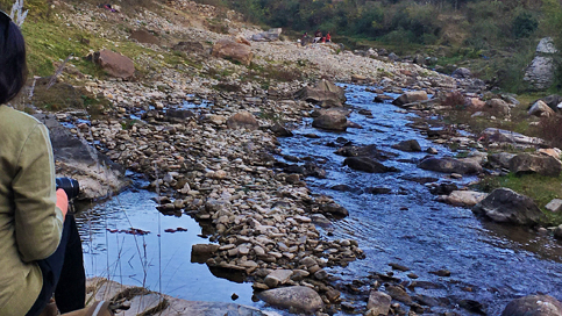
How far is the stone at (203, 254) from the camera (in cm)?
495.3
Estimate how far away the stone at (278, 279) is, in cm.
452.7
